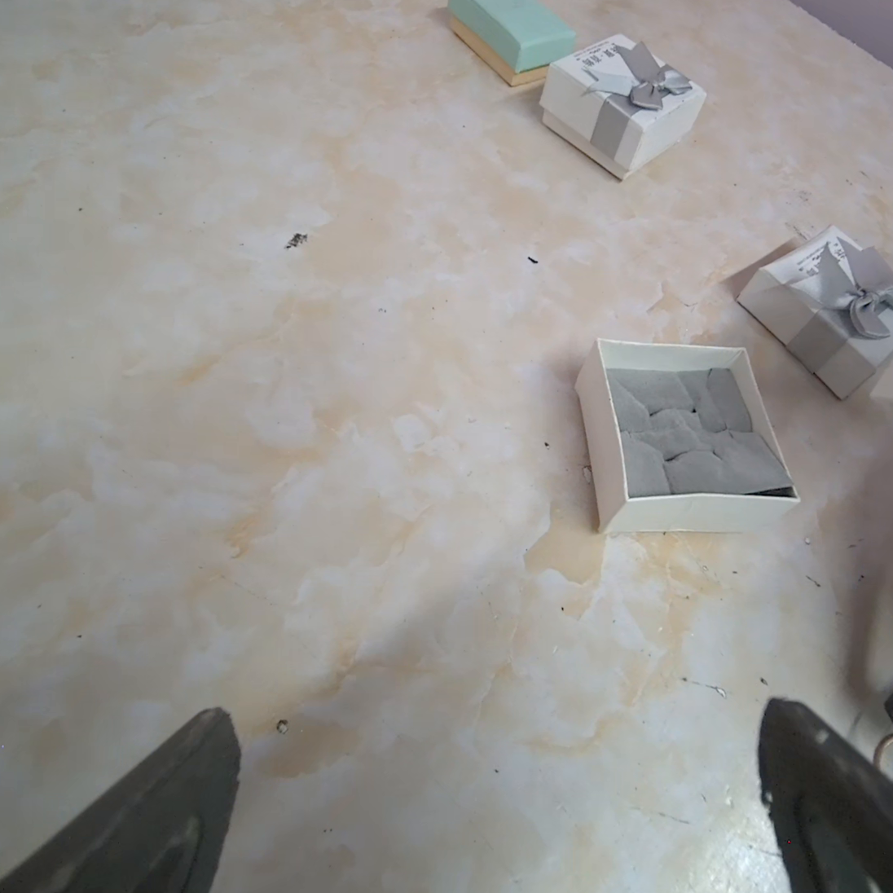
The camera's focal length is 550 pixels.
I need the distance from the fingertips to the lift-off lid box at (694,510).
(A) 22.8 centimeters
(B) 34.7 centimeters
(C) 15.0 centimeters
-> (C) 15.0 centimeters
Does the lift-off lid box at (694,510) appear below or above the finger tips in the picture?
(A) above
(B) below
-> (A) above
